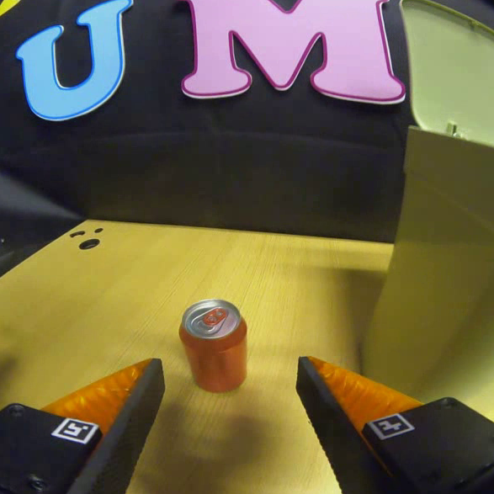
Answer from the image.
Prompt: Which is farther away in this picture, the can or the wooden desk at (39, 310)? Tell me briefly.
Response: That's the wooden desk.

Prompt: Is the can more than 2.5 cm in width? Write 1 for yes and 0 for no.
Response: 1

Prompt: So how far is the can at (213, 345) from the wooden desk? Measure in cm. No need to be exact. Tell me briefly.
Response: roughly 38 cm

